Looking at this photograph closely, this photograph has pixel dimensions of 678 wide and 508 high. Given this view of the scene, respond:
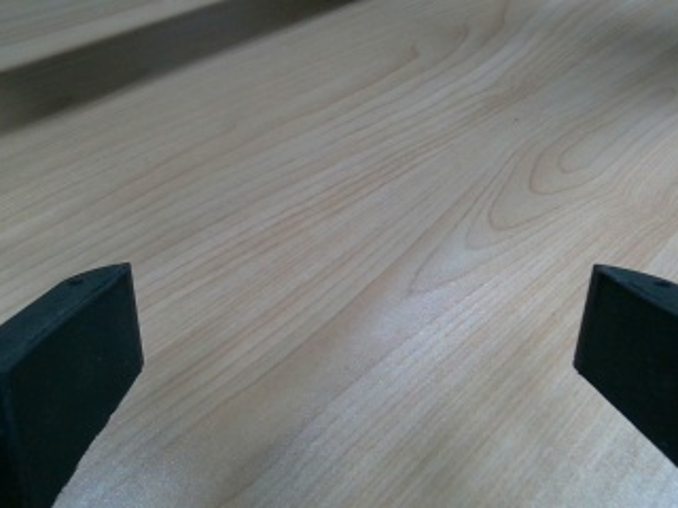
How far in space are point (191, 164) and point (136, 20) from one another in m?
0.147

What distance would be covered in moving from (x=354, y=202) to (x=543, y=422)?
82 millimetres

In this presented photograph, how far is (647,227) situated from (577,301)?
4.3 cm

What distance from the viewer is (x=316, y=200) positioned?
151mm

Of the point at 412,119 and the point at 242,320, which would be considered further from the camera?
the point at 412,119

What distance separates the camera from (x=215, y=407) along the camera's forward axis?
0.337 ft

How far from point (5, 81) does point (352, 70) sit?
16.0 cm

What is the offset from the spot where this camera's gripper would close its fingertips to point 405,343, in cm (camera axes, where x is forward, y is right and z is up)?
(0.2, 1.4, -1.5)

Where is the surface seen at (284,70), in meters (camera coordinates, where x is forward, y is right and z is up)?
(0.210, -0.025, 0.084)

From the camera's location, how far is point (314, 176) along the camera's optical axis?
0.523ft

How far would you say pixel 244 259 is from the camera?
0.133 meters

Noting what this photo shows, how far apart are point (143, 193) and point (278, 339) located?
0.074 m

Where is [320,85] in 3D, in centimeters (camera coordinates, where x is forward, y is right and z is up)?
(20.2, -0.8, 7.4)

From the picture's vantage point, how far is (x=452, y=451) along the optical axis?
0.323 feet

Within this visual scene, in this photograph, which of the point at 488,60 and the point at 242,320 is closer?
the point at 242,320

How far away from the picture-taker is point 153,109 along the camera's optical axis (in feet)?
0.610

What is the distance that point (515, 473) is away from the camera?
0.315 feet

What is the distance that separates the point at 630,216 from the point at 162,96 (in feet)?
0.597

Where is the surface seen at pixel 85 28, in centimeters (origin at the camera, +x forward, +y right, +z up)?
(24.3, -14.0, 12.4)

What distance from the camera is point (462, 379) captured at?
110mm

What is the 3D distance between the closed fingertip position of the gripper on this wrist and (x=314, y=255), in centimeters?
2.4

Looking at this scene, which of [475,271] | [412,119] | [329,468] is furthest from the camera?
[412,119]

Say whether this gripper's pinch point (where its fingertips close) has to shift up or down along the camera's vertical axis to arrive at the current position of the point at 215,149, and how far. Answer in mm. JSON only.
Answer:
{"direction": "up", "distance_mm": 47}

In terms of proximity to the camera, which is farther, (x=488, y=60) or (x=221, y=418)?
(x=488, y=60)

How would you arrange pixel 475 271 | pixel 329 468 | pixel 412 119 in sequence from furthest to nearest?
pixel 412 119 > pixel 475 271 > pixel 329 468

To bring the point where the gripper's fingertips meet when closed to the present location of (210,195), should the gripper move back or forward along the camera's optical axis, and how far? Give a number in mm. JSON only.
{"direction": "forward", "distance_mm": 37}

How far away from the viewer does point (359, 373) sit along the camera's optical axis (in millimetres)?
110
